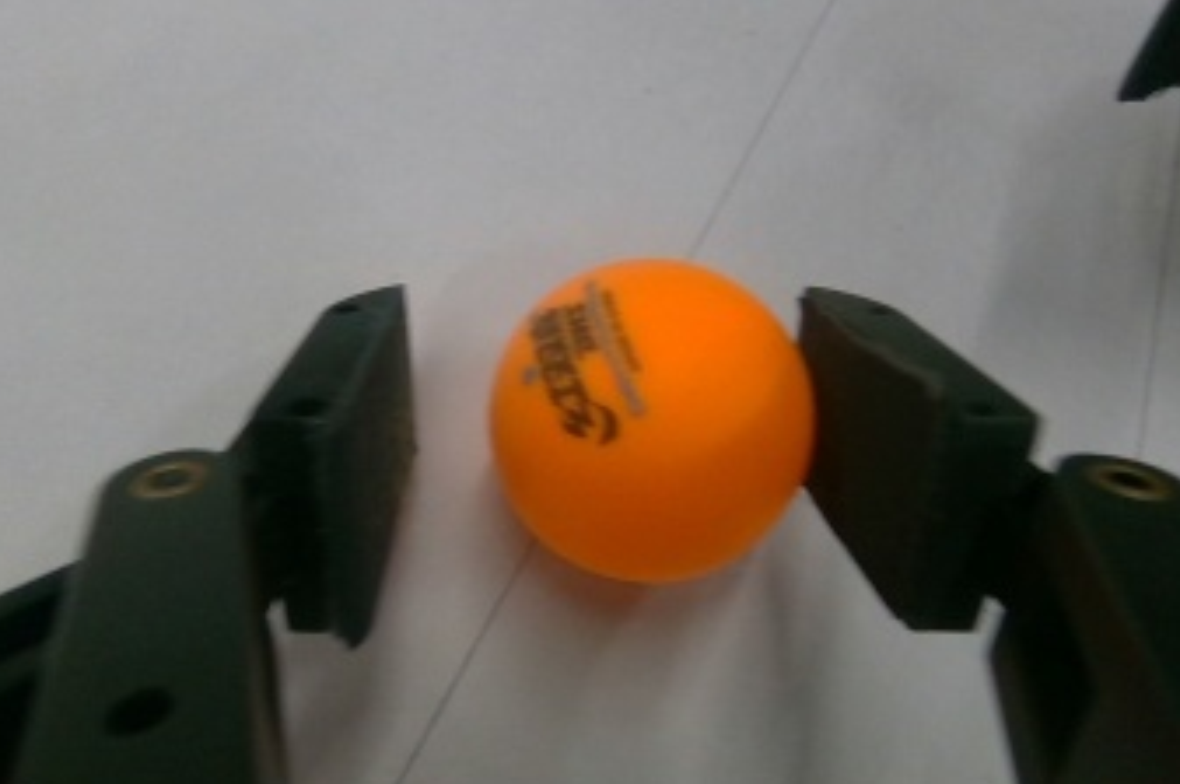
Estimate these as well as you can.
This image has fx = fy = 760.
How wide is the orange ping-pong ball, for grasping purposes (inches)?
around 1.4 inches
